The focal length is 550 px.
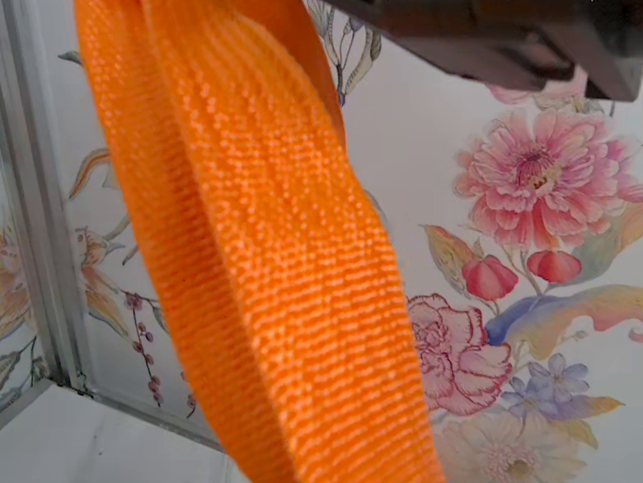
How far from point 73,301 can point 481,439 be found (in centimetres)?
47.2

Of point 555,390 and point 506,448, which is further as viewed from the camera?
point 506,448

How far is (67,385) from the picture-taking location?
2.303ft

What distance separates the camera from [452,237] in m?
0.447

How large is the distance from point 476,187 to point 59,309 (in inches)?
19.31

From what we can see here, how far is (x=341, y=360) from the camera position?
84mm

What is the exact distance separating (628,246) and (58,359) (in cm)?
62.6

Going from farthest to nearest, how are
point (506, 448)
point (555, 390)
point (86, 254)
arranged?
1. point (86, 254)
2. point (506, 448)
3. point (555, 390)

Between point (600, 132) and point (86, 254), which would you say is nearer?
point (600, 132)

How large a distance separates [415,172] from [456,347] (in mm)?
157

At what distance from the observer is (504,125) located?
394 millimetres

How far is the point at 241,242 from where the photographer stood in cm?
8.7

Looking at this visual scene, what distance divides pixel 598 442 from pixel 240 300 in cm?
49.2

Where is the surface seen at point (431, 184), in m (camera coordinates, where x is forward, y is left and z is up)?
(0.436, -0.090, 0.042)

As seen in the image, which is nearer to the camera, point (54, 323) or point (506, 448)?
point (506, 448)

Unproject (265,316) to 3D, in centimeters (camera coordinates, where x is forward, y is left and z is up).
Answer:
(8.2, 0.8, -1.0)

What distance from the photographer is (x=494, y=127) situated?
1.307ft

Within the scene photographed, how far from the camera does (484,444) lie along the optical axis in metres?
0.521

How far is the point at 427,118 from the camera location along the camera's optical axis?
417mm

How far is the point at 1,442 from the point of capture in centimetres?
59.2

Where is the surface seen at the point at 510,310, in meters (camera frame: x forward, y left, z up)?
(0.452, -0.160, -0.054)

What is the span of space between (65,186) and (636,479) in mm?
611

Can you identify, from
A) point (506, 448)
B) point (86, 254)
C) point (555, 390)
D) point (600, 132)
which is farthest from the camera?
point (86, 254)
